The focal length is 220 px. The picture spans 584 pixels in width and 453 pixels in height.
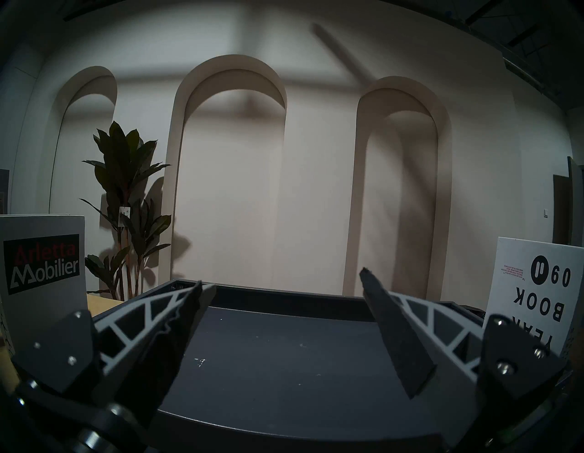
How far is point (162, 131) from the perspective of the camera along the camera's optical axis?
1432mm

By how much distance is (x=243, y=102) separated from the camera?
164.4 centimetres

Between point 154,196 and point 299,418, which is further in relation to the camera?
point 154,196

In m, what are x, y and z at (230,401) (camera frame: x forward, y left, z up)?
(0.237, 0.069, -0.206)

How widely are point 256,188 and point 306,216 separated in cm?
45.7

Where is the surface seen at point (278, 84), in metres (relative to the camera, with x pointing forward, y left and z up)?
(1.551, 0.079, 1.053)

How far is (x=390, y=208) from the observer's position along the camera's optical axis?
5.649 ft

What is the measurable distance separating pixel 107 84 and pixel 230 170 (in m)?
1.408

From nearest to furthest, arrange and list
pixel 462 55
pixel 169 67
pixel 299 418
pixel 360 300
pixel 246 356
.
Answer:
1. pixel 299 418
2. pixel 246 356
3. pixel 360 300
4. pixel 169 67
5. pixel 462 55

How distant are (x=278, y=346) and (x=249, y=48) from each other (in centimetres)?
186.3

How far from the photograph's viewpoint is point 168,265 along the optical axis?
1.610 metres

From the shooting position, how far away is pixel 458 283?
1.560 meters

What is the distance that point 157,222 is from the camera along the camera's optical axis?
4.591 feet

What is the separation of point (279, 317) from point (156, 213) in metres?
1.343

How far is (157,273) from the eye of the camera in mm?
1479

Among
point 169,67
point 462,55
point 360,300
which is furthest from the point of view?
point 462,55

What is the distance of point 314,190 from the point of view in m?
1.499

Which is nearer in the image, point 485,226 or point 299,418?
point 299,418

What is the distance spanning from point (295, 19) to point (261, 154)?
1083 millimetres

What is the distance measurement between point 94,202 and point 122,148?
81.1 cm

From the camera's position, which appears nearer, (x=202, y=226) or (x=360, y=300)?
(x=360, y=300)

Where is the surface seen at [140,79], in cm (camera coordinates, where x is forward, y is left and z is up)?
(140.8, 110.2, 109.9)

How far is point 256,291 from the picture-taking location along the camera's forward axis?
0.490 m
